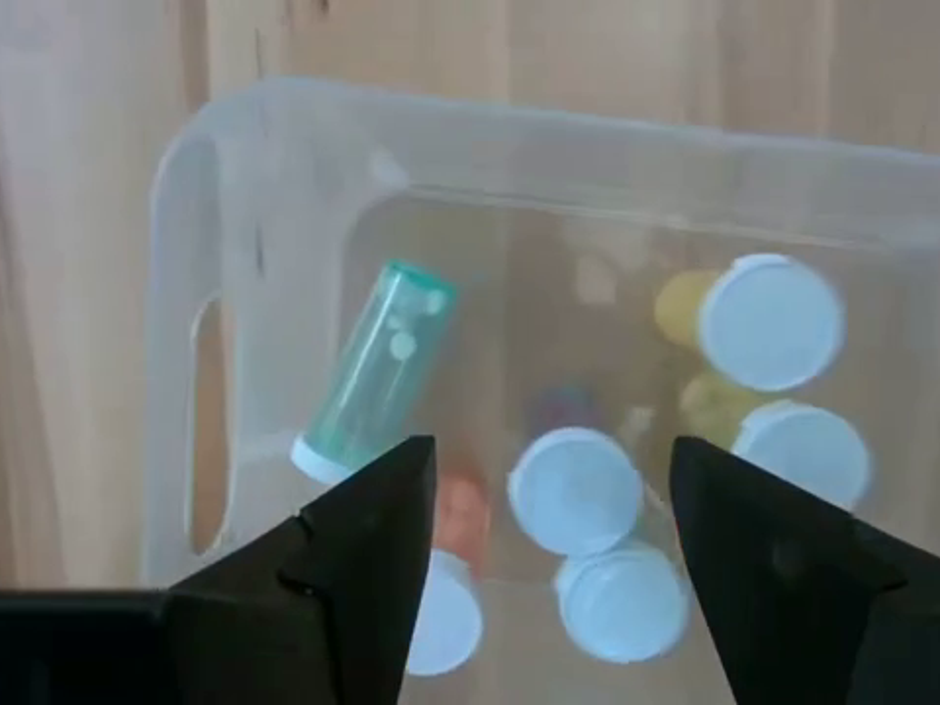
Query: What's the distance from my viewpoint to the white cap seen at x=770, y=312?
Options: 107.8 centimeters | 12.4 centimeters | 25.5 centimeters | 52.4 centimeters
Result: 12.4 centimeters
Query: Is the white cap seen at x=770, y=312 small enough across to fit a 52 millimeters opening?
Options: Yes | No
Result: Yes
